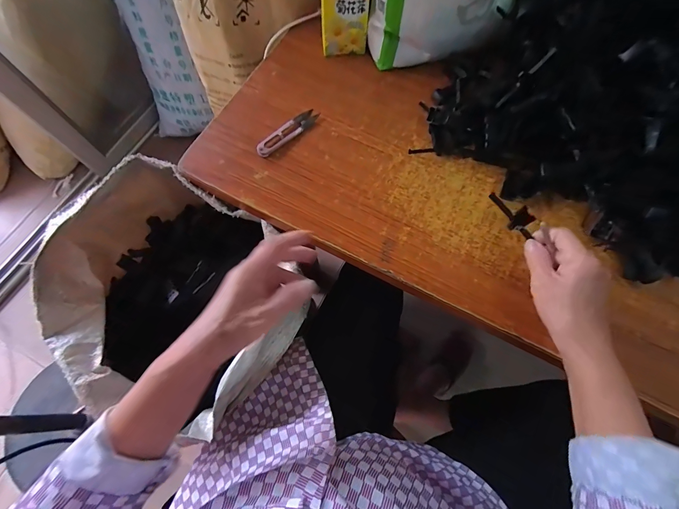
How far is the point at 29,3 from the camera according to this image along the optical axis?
2.531 feet

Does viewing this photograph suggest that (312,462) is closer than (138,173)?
Yes

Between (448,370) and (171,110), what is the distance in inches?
43.71

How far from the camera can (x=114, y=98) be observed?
102.5cm

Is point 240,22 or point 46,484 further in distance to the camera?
point 240,22

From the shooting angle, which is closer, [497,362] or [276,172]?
[276,172]

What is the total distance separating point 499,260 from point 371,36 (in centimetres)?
37.1

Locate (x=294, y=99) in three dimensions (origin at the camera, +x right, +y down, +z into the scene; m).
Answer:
(-0.066, -0.228, 0.482)

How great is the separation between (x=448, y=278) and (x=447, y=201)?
0.105 meters

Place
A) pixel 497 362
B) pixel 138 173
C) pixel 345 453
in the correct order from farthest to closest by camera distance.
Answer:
pixel 497 362 → pixel 138 173 → pixel 345 453

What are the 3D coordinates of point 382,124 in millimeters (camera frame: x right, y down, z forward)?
(61, -186, 472)

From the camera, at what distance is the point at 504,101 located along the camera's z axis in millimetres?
427

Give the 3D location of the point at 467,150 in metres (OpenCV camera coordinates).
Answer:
(0.176, -0.143, 0.452)

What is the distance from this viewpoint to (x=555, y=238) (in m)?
0.339

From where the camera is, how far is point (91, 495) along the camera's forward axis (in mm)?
263

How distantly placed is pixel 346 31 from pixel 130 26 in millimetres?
707

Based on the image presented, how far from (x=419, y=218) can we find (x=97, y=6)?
1.073 meters

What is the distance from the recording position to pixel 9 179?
1.057 m

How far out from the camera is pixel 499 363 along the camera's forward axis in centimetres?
87.0

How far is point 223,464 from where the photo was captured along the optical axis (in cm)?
38.4

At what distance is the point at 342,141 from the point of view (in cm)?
46.0

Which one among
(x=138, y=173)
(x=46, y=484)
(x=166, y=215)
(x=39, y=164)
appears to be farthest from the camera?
(x=39, y=164)

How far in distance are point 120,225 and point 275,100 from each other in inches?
11.95
